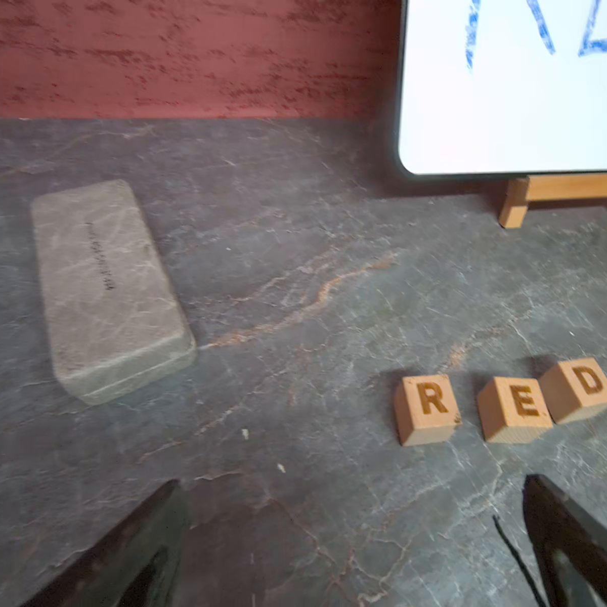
The distance between the lens and the letter blocks is 19.8 cm.
The horizontal and vertical correction to target the whiteboard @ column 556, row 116 is 18.2 cm right and 8.9 cm up.
Counting only the direction the gripper points, the whiteboard is ahead of the jaw tips by 28.2 cm.
